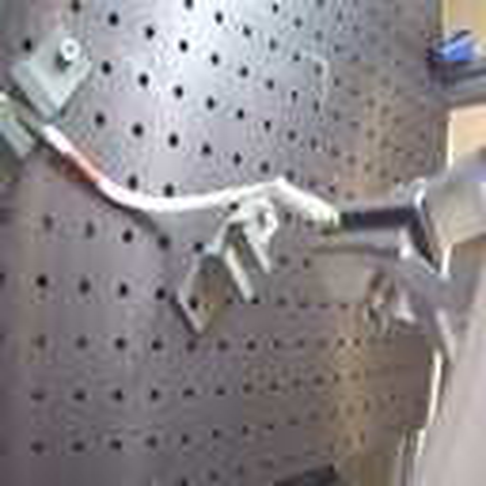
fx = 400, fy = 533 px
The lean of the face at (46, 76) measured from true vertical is 89°.
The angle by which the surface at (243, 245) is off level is 88°.
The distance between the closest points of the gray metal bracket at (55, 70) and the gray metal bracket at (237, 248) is 10.4 centimeters.
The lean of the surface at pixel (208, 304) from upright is 88°.
